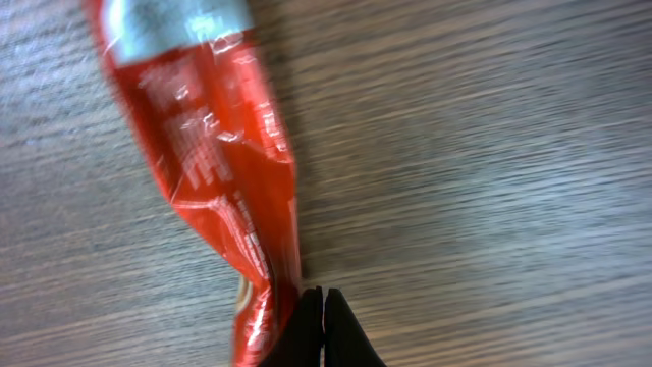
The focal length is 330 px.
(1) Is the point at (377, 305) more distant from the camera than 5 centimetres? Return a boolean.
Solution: True
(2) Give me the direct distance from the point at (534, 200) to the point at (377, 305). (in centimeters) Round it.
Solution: 6 centimetres or so.
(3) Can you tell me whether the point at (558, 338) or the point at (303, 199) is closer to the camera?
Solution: the point at (303, 199)
